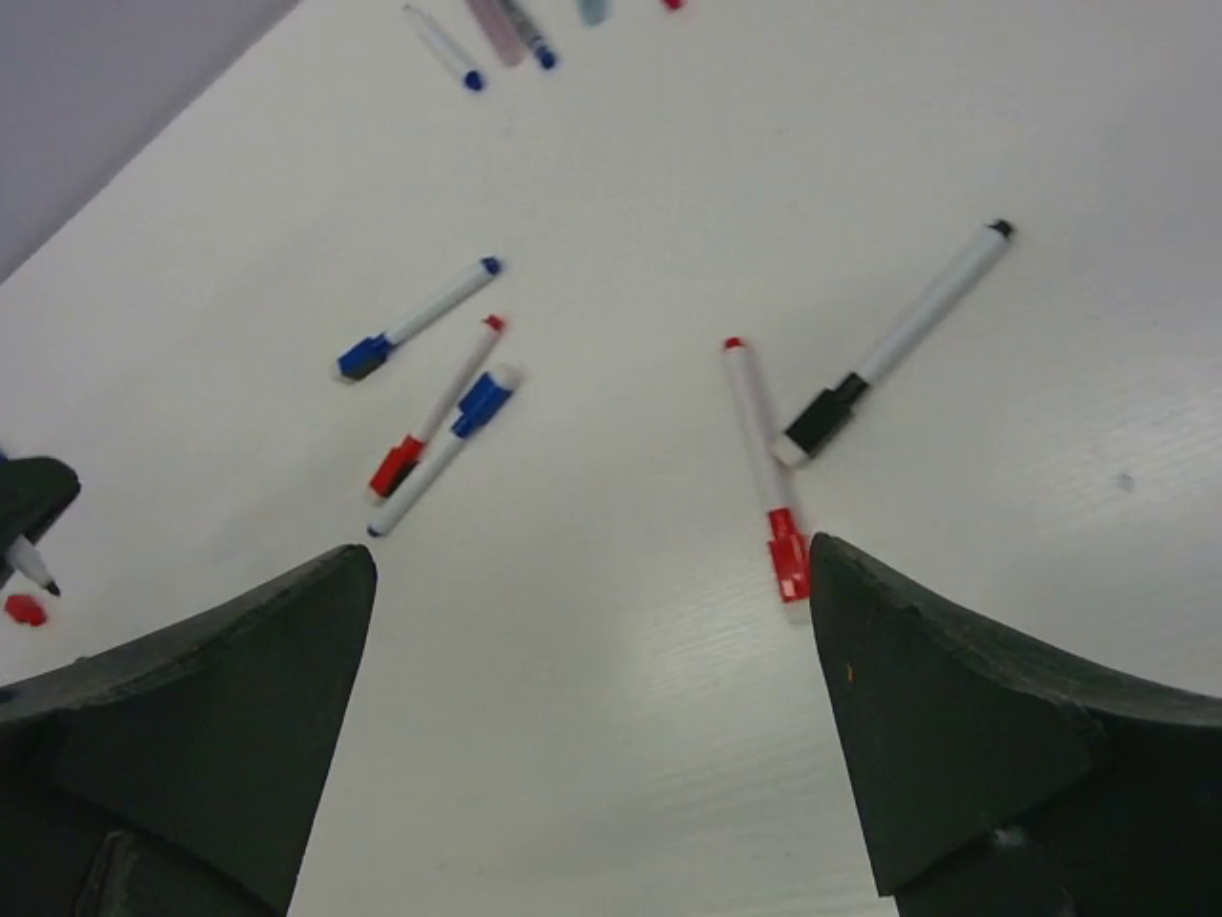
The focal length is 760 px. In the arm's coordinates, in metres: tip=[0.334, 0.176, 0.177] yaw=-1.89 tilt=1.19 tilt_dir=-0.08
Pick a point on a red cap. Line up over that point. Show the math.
Red cap: pixel (791, 562)
Where the gripper would land: (812, 602)
Error right in the picture: about -0.003 m
Error up in the picture: about 0.014 m
Picture right, in the arm's axes = (cos(yaw), sin(yaw)) = (cos(-1.89), sin(-1.89)) = (-0.314, -0.949)
Picture up, in the arm's axes = (-sin(yaw), cos(yaw)) = (0.949, -0.314)
Move = error right * picture right + error up * picture up = -0.003 * (-0.314, -0.949) + 0.014 * (0.949, -0.314) = (0.014, -0.002) m
Goal = tip + move = (0.334, 0.176) + (0.014, -0.002) = (0.348, 0.174) m
Length of the move = sqrt(0.014^2 + (-0.002)^2) = 0.014 m
Lined up before the move (within 0.02 m)? 0.014 < 0.02, so yes
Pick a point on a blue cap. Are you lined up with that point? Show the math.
Blue cap: pixel (371, 352)
Where the gripper would land: (812, 602)
Error right in the picture: about -0.210 m
Error up in the picture: about 0.134 m
Picture right, in the arm's axes = (cos(yaw), sin(yaw)) = (cos(-1.89), sin(-1.89)) = (-0.314, -0.949)
Picture up, in the arm's axes = (-sin(yaw), cos(yaw)) = (0.949, -0.314)
Move = error right * picture right + error up * picture up = -0.210 * (-0.314, -0.949) + 0.134 * (0.949, -0.314) = (0.193, 0.157) m
Goal = tip + move = (0.334, 0.176) + (0.193, 0.157) = (0.527, 0.333) m
Length of the move = sqrt(0.193^2 + 0.157^2) = 0.249 m
Lined up (within 0.02 m)? 0.249 >= 0.02, so no
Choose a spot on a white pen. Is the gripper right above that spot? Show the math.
White pen: pixel (829, 411)
Where the gripper would land: (812, 602)
Error right in the picture: about 0.015 m
Error up in the picture: about 0.066 m
Picture right, in the arm's axes = (cos(yaw), sin(yaw)) = (cos(-1.89), sin(-1.89)) = (-0.314, -0.949)
Picture up, in the arm's axes = (-sin(yaw), cos(yaw)) = (0.949, -0.314)
Move = error right * picture right + error up * picture up = 0.015 * (-0.314, -0.949) + 0.066 * (0.949, -0.314) = (0.058, -0.035) m
Goal = tip + move = (0.334, 0.176) + (0.058, -0.035) = (0.392, 0.141) m
Length of the move = sqrt(0.058^2 + (-0.035)^2) = 0.068 m
Lined up (within 0.02 m)? 0.068 >= 0.02, so no
